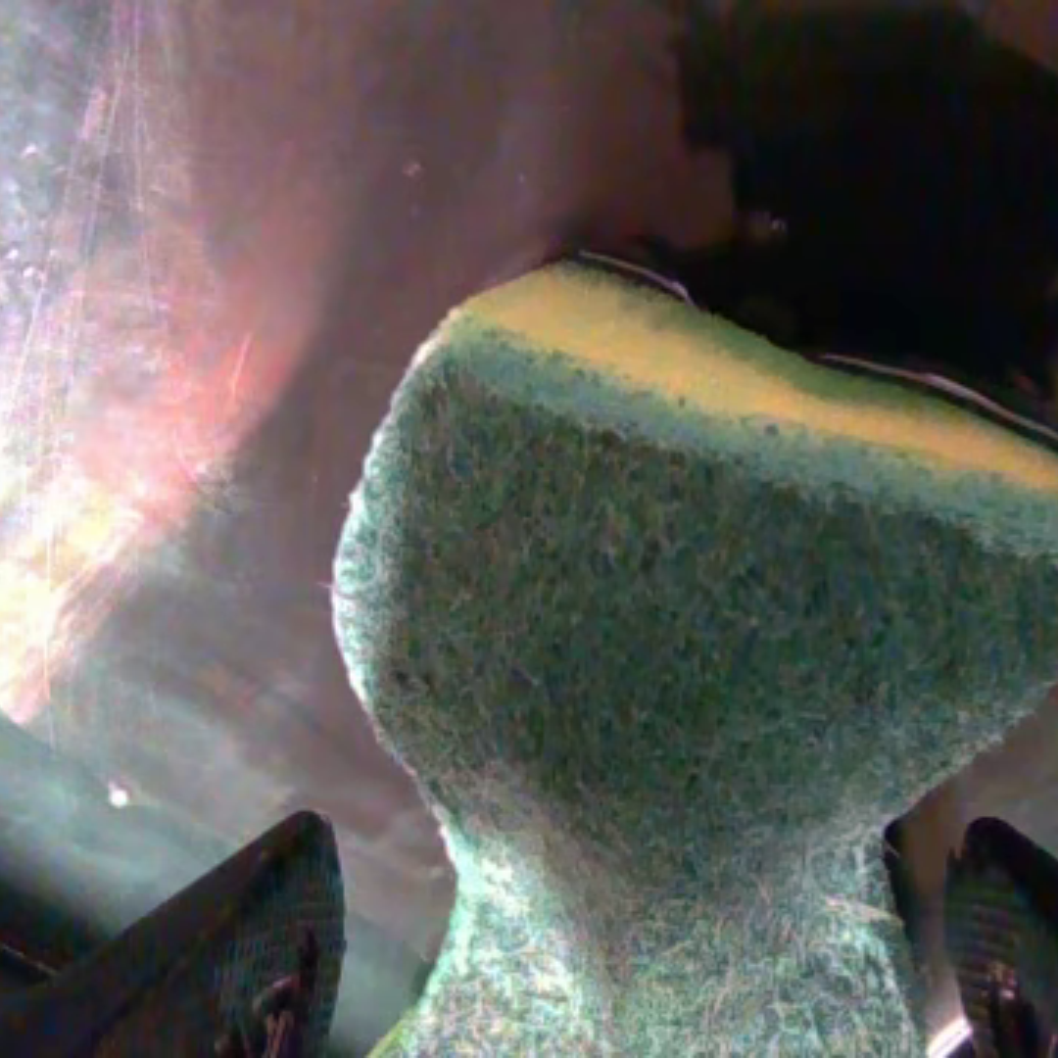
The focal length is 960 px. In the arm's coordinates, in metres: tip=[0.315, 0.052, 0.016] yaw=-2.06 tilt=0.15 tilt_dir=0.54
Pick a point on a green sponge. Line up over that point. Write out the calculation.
Green sponge: pixel (727, 583)
Where the gripper would land: (636, 868)
Error right in the picture ≈ 0.008 m
Error up in the picture ≈ 0.036 m
Picture right, in the arm's axes = (cos(yaw), sin(yaw)) = (cos(-2.06), sin(-2.06)) = (-0.470, -0.883)
Picture up, in the arm's axes = (-sin(yaw), cos(yaw)) = (0.883, -0.470)
Move = error right * picture right + error up * picture up = 0.008 * (-0.470, -0.883) + 0.036 * (0.883, -0.470) = (0.028, -0.024) m
New position = tip + move = (0.315, 0.052) + (0.028, -0.024) = (0.343, 0.028) m
Length of the move = sqrt(0.028^2 + (-0.024)^2) = 0.037 m
Already lined up (within 0.02 m)? 0.037 >= 0.02, so no
